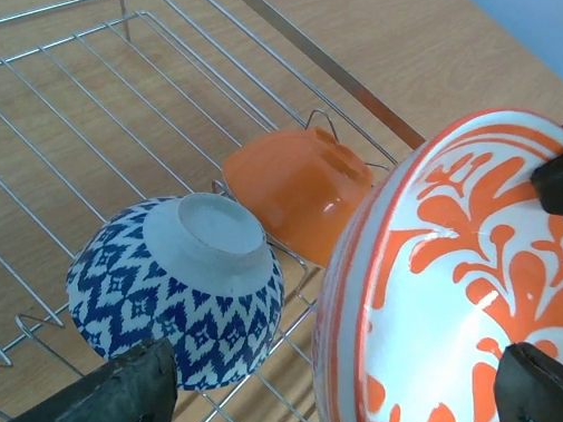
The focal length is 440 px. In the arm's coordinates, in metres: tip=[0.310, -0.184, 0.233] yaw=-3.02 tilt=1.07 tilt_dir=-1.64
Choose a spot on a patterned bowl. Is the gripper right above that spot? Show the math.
Patterned bowl: at (181, 270)
Where the gripper would land: (334, 365)
Gap right in the image ≈ -0.040 m
Gap up in the image ≈ 0.061 m
Image right, in the arm's axes = (cos(yaw), sin(yaw)) = (cos(-3.02), sin(-3.02)) = (-0.993, -0.121)
Image up, in the arm's axes = (-sin(yaw), cos(yaw)) = (0.121, -0.993)
Move = gap right × image right + gap up × image up = -0.040 × (-0.993, -0.121) + 0.061 × (0.121, -0.993) = (0.047, -0.056) m
New position = tip + move = (0.310, -0.184) + (0.047, -0.056) = (0.357, -0.240) m
Length of the move = √(0.047² + (-0.056)²) = 0.073 m
Lined up (within 0.02 m)? 0.073 ≥ 0.02, so no
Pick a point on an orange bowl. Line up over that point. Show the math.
Orange bowl: at (299, 180)
Where the gripper would land: (334, 365)
Gap right in the image ≈ 0.016 m, after correcting for the viewing angle (in raw pixels, the point is left of the landing spot)
Gap up in the image ≈ 0.138 m
Image right, in the arm's axes = (cos(yaw), sin(yaw)) = (cos(-3.02), sin(-3.02)) = (-0.993, -0.121)
Image up, in the arm's axes = (-sin(yaw), cos(yaw)) = (0.121, -0.993)
Move = gap right × image right + gap up × image up = 0.016 × (-0.993, -0.121) + 0.138 × (0.121, -0.993) = (0.001, -0.139) m
New position = tip + move = (0.310, -0.184) + (0.001, -0.139) = (0.311, -0.323) m
Length of the move = √(0.001² + (-0.139)²) = 0.139 m
Lined up before moving (within 0.02 m)? 0.139 ≥ 0.02, so no
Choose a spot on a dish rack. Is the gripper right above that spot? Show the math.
Dish rack: at (124, 80)
Where the gripper would land: (334, 365)
Gap right in the image ≈ -0.128 m
Gap up in the image ≈ 0.284 m
Image right, in the arm's axes = (cos(yaw), sin(yaw)) = (cos(-3.02), sin(-3.02)) = (-0.993, -0.121)
Image up, in the arm's axes = (-sin(yaw), cos(yaw)) = (0.121, -0.993)
Move = gap right × image right + gap up × image up = -0.128 × (-0.993, -0.121) + 0.284 × (0.121, -0.993) = (0.161, -0.267) m
New position = tip + move = (0.310, -0.184) + (0.161, -0.267) = (0.471, -0.451) m
Length of the move = √(0.161² + (-0.267)²) = 0.312 m
Lined up (within 0.02 m)? 0.312 ≥ 0.02, so no
